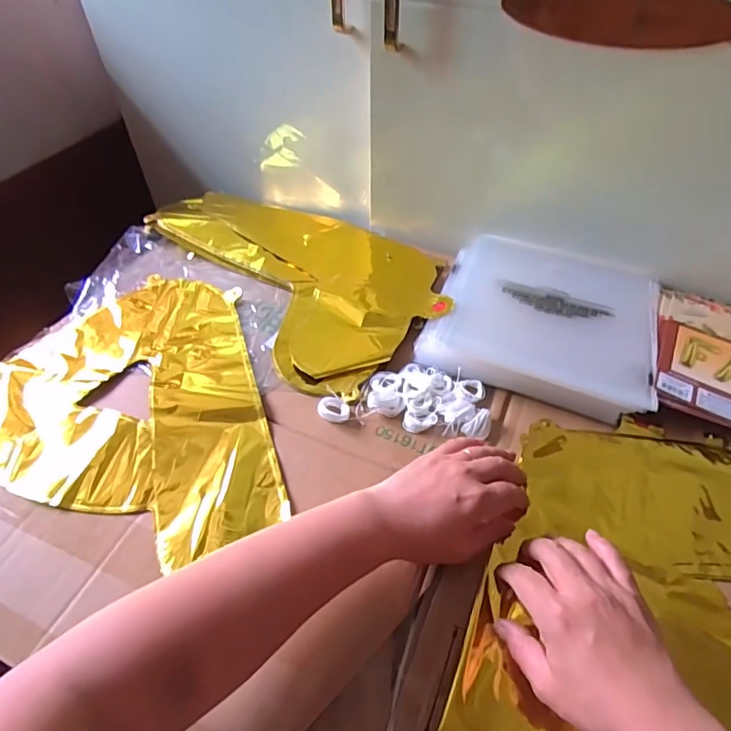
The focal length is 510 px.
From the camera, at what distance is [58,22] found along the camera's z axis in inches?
36.82

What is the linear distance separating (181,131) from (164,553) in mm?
827

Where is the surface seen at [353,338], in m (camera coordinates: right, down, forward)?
(-0.013, -0.029, 0.548)

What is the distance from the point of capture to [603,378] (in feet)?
1.611

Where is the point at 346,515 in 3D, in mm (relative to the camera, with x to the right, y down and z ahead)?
(-13, 103, 347)

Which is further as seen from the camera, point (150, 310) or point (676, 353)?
point (150, 310)

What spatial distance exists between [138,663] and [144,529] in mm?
192

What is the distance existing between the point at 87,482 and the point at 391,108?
50.6cm

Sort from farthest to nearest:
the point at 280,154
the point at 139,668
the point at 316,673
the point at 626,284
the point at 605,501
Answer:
the point at 280,154 → the point at 626,284 → the point at 605,501 → the point at 316,673 → the point at 139,668

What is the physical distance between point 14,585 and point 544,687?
1.304 ft

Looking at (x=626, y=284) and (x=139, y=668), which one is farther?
(x=626, y=284)

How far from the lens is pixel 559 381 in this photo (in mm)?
493

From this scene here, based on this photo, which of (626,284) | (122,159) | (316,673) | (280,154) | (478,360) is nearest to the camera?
(316,673)

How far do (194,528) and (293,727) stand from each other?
0.164 meters

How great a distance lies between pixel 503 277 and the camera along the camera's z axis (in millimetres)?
589

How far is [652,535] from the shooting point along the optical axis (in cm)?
41.1

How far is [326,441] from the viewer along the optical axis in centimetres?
47.5

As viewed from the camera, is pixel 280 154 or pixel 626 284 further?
pixel 280 154

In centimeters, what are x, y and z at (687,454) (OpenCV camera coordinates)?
(29.2, 8.0, 45.6)

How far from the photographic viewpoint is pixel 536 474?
448 millimetres

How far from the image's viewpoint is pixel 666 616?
373 millimetres

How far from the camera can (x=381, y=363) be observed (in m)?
0.525

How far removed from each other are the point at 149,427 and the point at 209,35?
76.3 centimetres
